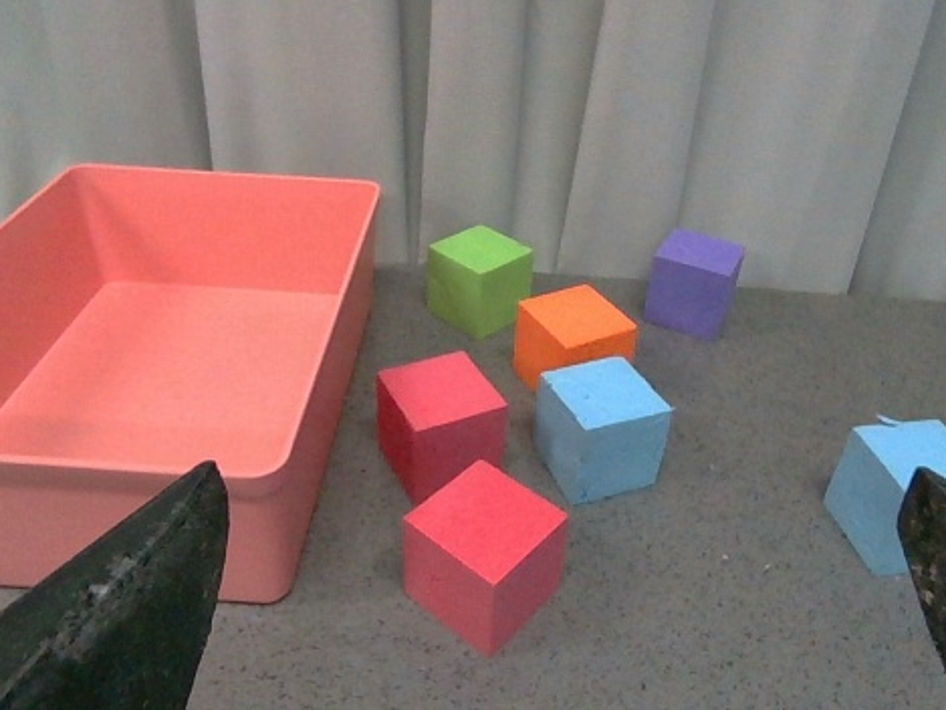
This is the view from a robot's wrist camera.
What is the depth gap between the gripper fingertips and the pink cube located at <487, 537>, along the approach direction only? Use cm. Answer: The approach depth from the fingertips to the pink cube located at <487, 537> is about 21.1 cm.
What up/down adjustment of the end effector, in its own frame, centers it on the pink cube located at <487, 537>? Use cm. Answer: The gripper's vertical error to the pink cube located at <487, 537>, expressed in its own frame, is 20.6 cm down.
